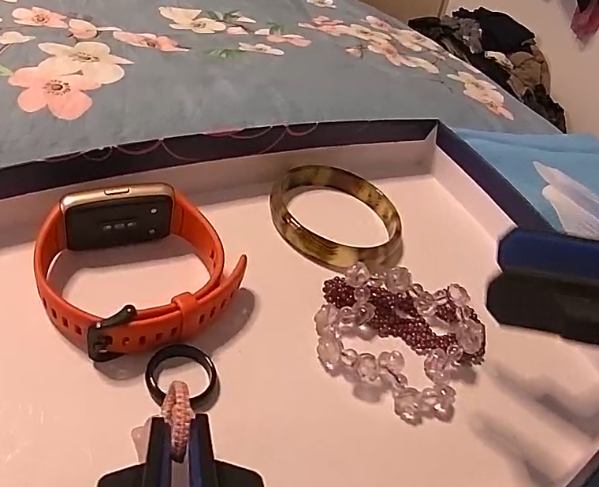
Question: I want to know how far the orange watch located at (129,280) is from the camera. Measure in cm.
Answer: 16.8 cm

Question: Please report the distance between the lens and the surface at (138,53). Measure in cm.
Answer: 46.5 cm

Question: Find the depth of the bed located at (15,36). Measure in cm.
Answer: 41.8 cm

